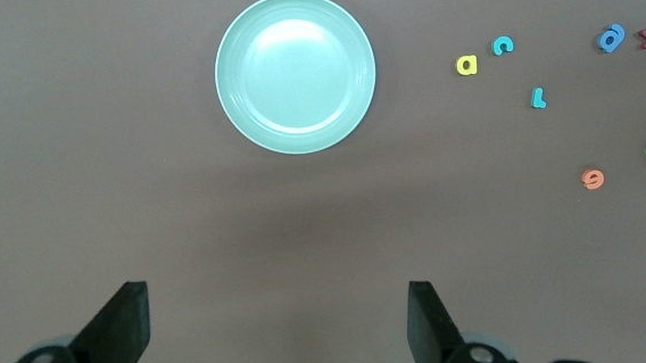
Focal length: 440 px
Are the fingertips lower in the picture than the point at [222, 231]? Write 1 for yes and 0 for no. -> 1.
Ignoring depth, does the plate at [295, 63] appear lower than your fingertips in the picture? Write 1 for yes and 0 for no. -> 0.
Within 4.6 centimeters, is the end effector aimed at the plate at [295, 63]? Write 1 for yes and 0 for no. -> 0
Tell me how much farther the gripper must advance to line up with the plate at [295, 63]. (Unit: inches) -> Approximately 16.0 inches.
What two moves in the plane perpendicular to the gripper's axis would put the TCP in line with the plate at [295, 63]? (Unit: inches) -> Left 0.2 inches, then up 4.1 inches.
